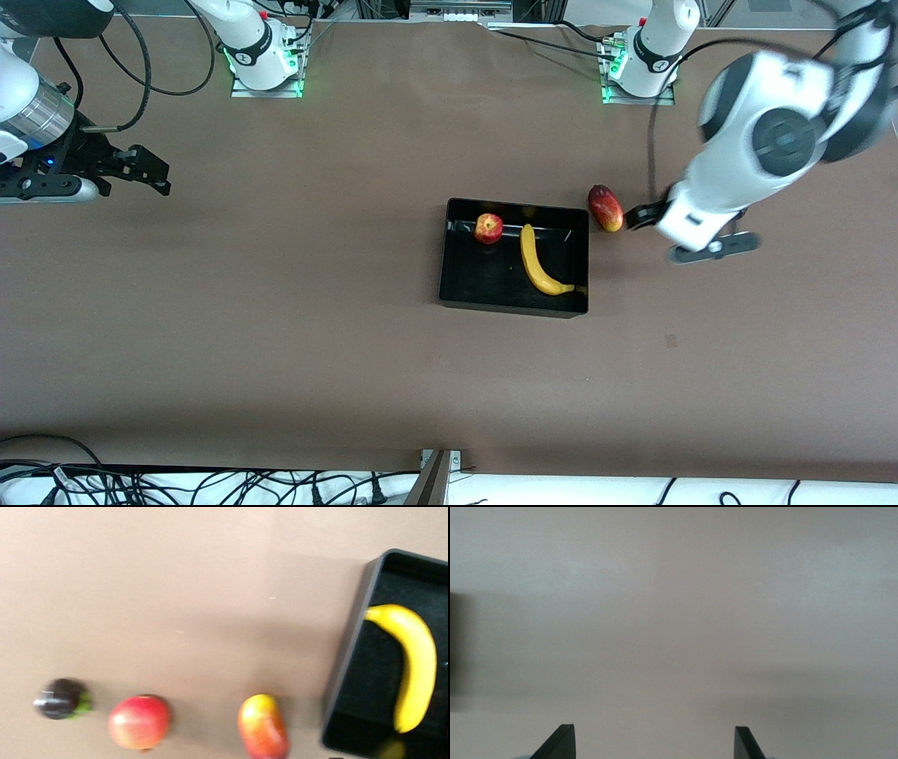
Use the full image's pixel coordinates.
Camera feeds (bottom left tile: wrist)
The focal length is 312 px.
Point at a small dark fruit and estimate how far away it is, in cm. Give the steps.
Pixel: (64, 697)
Opposite edges: (59, 678), (65, 718)
Apparent span = sqrt((65 - 59)**2 + (718 - 678)**2) = 40 px
Real span ~ 6.1 cm
Depth = focal length * real span / apparent span = 312 * 6.1 / 40 = 47.6 cm
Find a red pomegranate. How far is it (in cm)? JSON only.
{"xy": [139, 721], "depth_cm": 44.0}
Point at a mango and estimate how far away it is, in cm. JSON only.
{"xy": [263, 731], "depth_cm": 43.7}
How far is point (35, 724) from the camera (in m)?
0.533
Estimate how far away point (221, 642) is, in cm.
46.0
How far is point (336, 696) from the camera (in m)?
0.369
